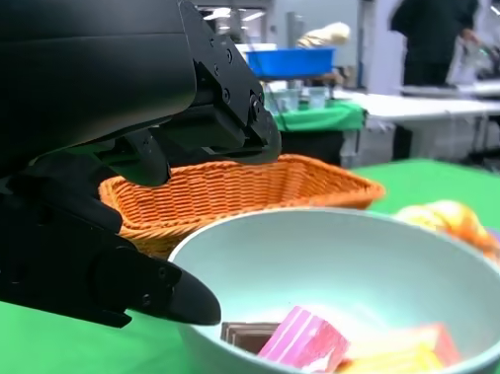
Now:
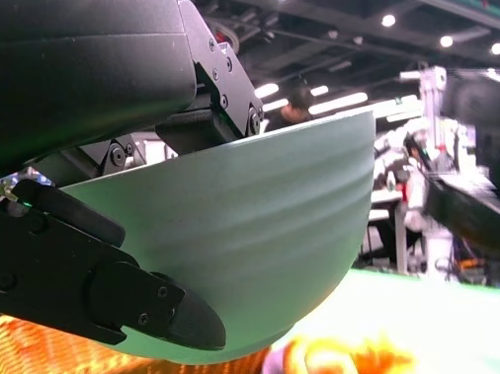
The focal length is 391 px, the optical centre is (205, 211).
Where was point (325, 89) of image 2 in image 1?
out of view
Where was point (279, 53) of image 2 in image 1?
out of view
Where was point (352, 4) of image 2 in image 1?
out of view
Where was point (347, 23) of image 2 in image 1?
out of view
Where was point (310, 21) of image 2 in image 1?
out of view
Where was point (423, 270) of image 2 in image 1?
out of view
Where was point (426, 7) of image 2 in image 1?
out of view
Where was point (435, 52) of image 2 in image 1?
out of view
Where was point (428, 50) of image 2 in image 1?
out of view
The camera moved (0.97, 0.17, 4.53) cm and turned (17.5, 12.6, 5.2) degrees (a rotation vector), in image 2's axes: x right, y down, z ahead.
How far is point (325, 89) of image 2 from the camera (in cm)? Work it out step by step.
In image 1: out of view, so can't triangulate
Estimated depth ~ 592.9 cm
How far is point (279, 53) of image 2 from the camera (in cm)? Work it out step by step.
In image 1: out of view, so can't triangulate
Estimated depth ~ 522.9 cm
